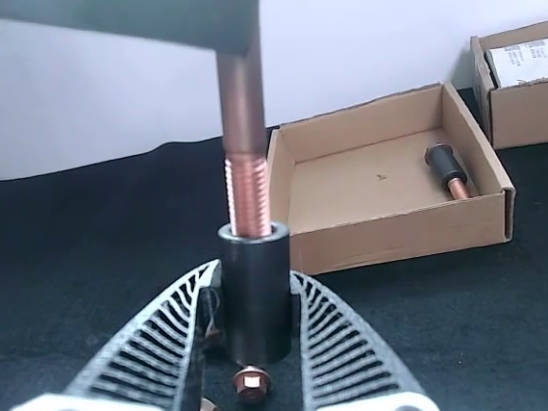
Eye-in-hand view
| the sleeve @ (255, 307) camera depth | 0.120 metres |
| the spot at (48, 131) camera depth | 0.587 metres |
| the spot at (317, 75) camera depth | 0.458 metres |
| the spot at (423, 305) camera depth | 0.265 metres |
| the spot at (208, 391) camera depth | 0.265 metres |
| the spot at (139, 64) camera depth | 0.497 metres |
